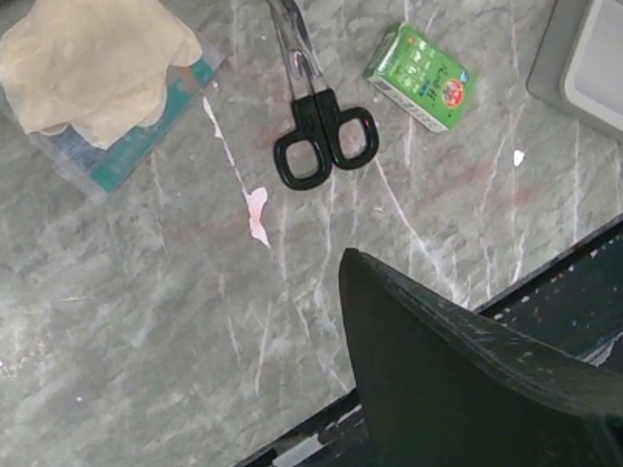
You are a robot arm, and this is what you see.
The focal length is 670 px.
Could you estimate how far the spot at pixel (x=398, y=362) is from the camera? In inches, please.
4.7in

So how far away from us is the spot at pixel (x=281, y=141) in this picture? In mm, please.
357mm

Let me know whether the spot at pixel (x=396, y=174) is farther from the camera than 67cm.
no

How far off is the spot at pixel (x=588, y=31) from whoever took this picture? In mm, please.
404mm

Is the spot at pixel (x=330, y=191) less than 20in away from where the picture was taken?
yes

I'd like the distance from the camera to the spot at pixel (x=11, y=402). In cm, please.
31.0cm

